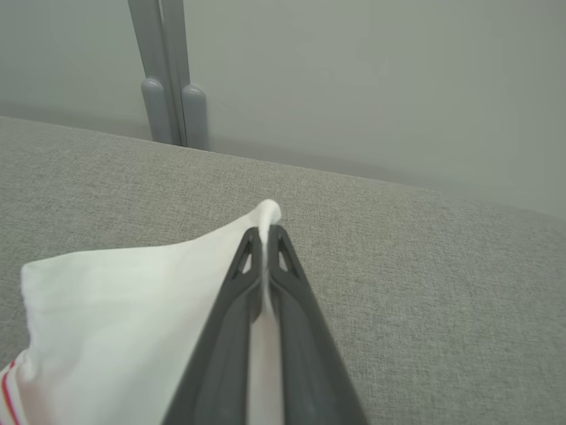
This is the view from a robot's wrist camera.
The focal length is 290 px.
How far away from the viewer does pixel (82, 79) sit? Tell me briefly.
It's 455 mm away.
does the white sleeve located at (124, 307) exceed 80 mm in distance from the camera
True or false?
true
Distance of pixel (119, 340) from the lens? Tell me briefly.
Looks like 129 mm.
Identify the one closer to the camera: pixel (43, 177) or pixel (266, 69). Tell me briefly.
I'd say pixel (43, 177).
